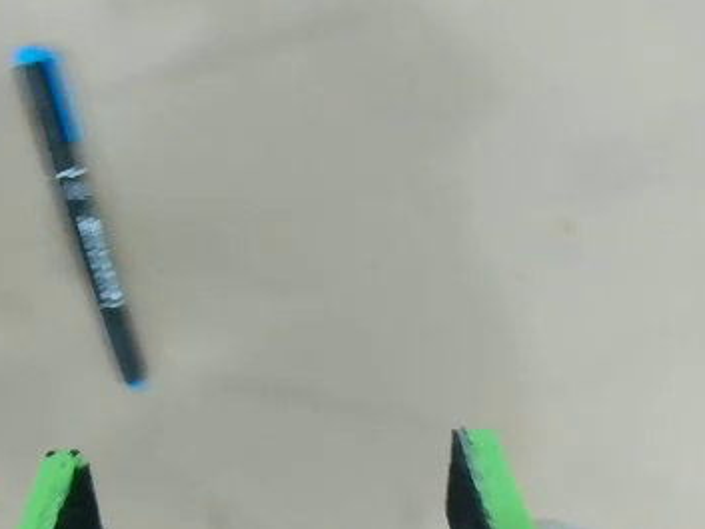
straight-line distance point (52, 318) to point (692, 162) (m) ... 0.261
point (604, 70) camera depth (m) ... 0.256
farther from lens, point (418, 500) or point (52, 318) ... point (418, 500)
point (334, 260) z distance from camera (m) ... 0.267
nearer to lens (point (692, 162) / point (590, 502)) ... point (692, 162)
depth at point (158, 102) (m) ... 0.240
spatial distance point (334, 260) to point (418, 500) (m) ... 0.120
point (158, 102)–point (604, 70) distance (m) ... 0.163
